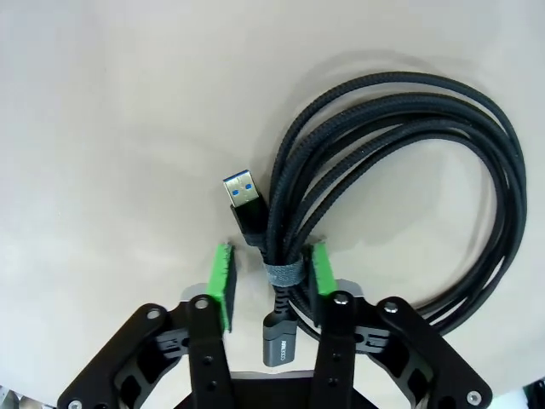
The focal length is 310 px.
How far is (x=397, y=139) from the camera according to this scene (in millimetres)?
123

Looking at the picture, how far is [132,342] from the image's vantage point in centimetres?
9.0

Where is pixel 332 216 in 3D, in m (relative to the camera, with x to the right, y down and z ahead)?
(0.029, 0.004, 0.146)

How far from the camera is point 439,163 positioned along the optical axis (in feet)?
0.437

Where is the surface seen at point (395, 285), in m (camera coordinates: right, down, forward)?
(0.071, 0.044, 0.165)

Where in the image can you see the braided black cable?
(401,170)

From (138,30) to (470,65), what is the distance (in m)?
0.150

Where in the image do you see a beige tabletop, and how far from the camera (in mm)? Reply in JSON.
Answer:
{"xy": [102, 129], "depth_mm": 127}

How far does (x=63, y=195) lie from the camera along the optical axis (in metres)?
0.141

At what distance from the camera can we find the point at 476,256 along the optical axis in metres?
0.157

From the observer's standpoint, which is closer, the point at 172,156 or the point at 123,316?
the point at 172,156

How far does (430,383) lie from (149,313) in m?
0.100

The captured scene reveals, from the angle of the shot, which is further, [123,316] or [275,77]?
[123,316]

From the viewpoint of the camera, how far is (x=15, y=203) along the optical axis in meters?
0.143

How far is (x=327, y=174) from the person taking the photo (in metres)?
0.132

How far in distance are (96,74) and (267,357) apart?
16.8 cm

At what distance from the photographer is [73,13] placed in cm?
10.1

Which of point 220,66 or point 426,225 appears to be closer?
point 220,66

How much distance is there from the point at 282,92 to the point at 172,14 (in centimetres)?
5.8
